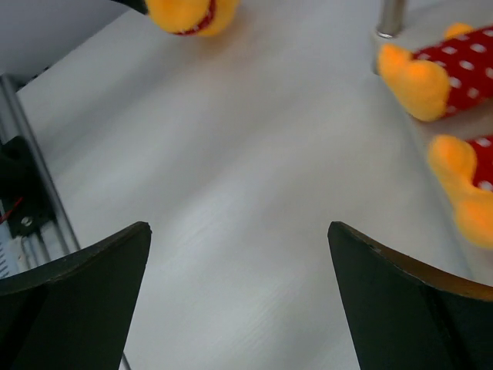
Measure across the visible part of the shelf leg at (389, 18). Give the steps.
True span ≈ 2.7 cm
Edges: (379, 17), (403, 20)
Apparent span = √((403 − 379)² + (20 − 17)²) = 24 px
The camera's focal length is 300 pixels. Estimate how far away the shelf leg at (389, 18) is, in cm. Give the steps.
Depth = focal length × true span / apparent span = 300 × 2.7 / 24 = 33.8 cm
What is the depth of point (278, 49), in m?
0.474
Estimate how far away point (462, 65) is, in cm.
25.2
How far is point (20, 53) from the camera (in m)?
0.625
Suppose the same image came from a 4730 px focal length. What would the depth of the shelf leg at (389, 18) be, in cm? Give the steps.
Depth = focal length × true span / apparent span = 4730 × 2.7 / 24 = 532.1 cm
